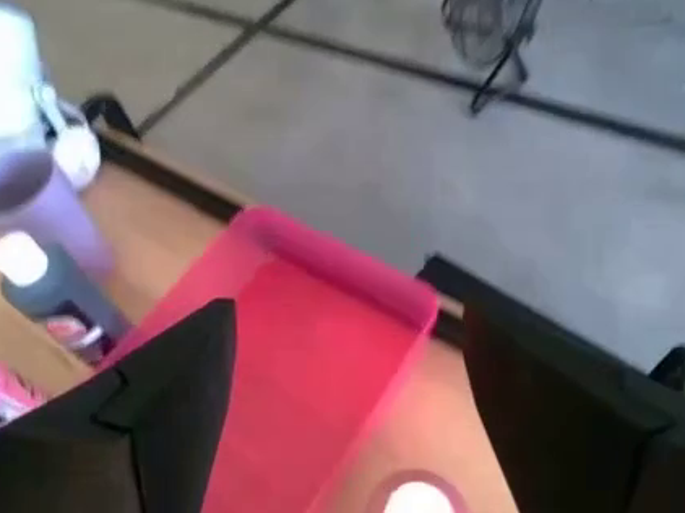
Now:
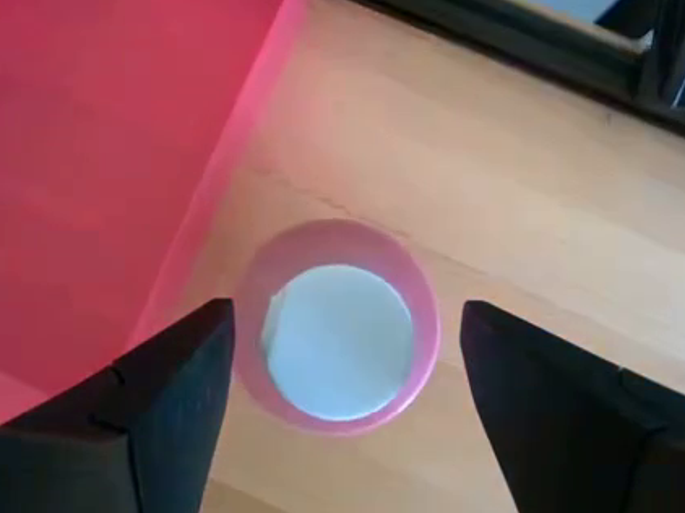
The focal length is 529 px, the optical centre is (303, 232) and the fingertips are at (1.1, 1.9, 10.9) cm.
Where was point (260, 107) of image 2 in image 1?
[389, 413]
